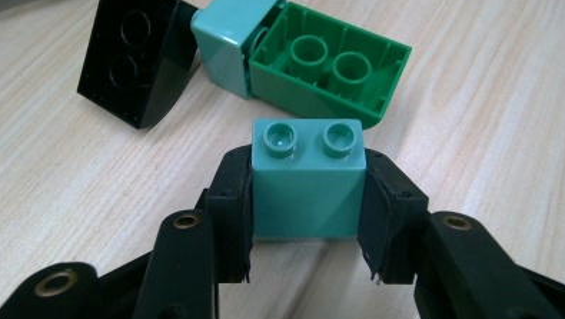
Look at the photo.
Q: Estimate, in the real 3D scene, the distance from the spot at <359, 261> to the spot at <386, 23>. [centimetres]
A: 10.7
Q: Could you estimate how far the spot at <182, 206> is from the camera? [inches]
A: 4.4
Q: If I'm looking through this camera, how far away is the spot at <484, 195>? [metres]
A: 0.114
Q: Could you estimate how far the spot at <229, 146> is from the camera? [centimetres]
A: 12.0
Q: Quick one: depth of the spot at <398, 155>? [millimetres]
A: 119
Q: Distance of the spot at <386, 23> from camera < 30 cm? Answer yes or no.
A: yes
